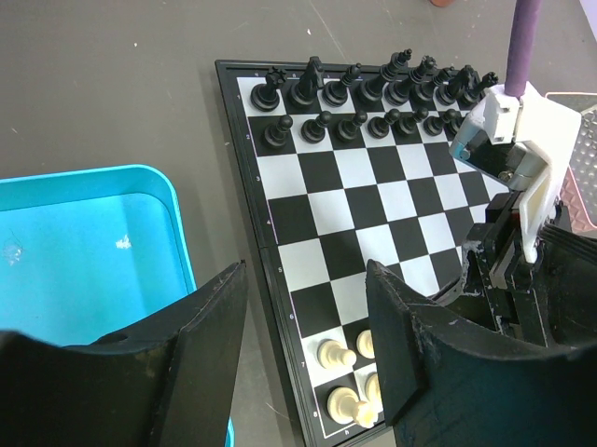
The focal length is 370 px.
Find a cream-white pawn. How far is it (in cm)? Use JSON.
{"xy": [345, 407], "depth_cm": 25.0}
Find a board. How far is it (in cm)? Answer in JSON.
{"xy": [334, 205], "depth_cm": 30.5}
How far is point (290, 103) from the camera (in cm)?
31.2
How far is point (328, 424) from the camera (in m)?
0.26
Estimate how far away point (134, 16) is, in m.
0.30
